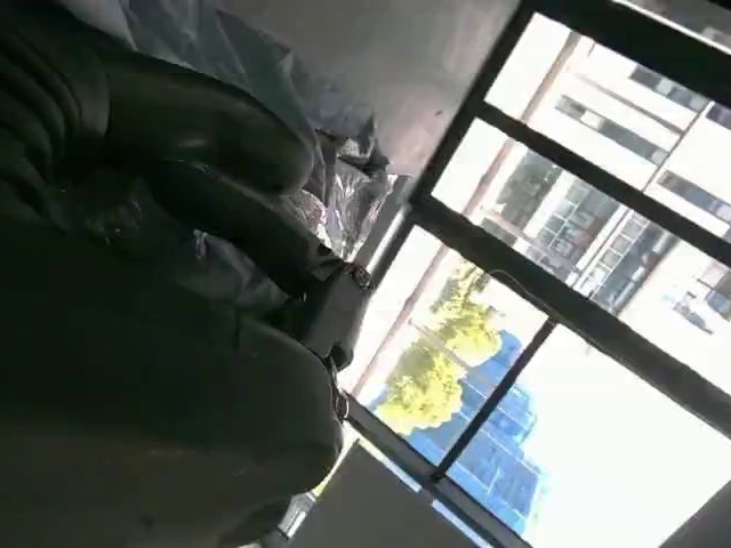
(1) If I'm looking through this camera, how far away is the spot at <610, 216>? Answer in m.
Solution: Approx. 2.43m
(2) If I'm looking through this camera, how far away is the spot at <676, 142>? Answer in m.
Solution: Approx. 2.27m
(3) If I'm looking through this camera, how far away is the spot at <699, 327>? Answer in m.
Solution: Approx. 2.29m
(4) If I'm looking through this camera, how far away is the spot at <624, 134>? Answer in m.
Solution: Approx. 2.38m
(5) If I'm looking through this camera, how far away is the spot at <527, 147>? Answer in m.
Solution: Approx. 2.55m
(6) If I'm looking through this camera, how far away is the spot at <576, 340>? Answer in m.
Solution: Approx. 2.54m
(7) From the camera, how far is the spot at <376, 449>? Answer in m.
Solution: Approx. 2.99m
(8) how far is the spot at <376, 449> from the spot at <699, 327> in real life
Answer in m.
Solution: Approx. 1.88m
